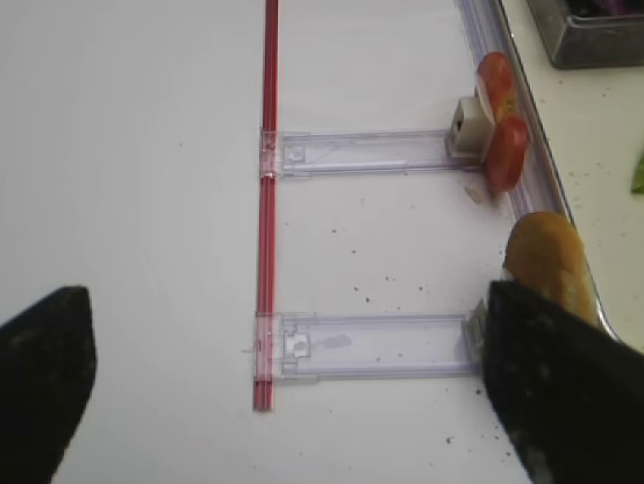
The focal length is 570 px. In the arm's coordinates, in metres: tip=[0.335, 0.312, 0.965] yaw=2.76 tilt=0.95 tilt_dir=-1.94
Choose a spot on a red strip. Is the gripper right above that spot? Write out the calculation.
Red strip: pixel (265, 297)
Going straight down, the gripper lands at: (296, 469)
Error right in the picture ≈ -0.016 m
Error up in the picture ≈ 0.095 m
Picture right, in the arm's axes = (cos(yaw), sin(yaw)) = (cos(2.76), sin(2.76)) = (-0.928, 0.372)
Picture up, in the arm's axes = (-sin(yaw), cos(yaw)) = (-0.372, -0.928)
Move = error right * picture right + error up * picture up = -0.016 * (-0.928, 0.372) + 0.095 * (-0.372, -0.928) = (-0.020, -0.094) m
Target = tip + move = (0.335, 0.312) + (-0.020, -0.094) = (0.315, 0.218) m
Distance to move = sqrt((-0.020)^2 + (-0.094)^2) = 0.096 m
Lined up (within 0.02 m)? 0.096 >= 0.02, so no
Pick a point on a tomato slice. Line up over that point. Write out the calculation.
Tomato slice: pixel (506, 155)
Going straight down, the gripper lands at: (296, 469)
Error right in the picture ≈ 0.129 m
Error up in the picture ≈ 0.159 m
Picture right, in the arm's axes = (cos(yaw), sin(yaw)) = (cos(2.76), sin(2.76)) = (-0.928, 0.372)
Picture up, in the arm's axes = (-sin(yaw), cos(yaw)) = (-0.372, -0.928)
Move = error right * picture right + error up * picture up = 0.129 * (-0.928, 0.372) + 0.159 * (-0.372, -0.928) = (-0.179, -0.100) m
Target = tip + move = (0.335, 0.312) + (-0.179, -0.100) = (0.156, 0.212) m
Distance to move = sqrt((-0.179)^2 + (-0.100)^2) = 0.205 m
Lined up before the move (within 0.02 m)? 0.205 >= 0.02, so no
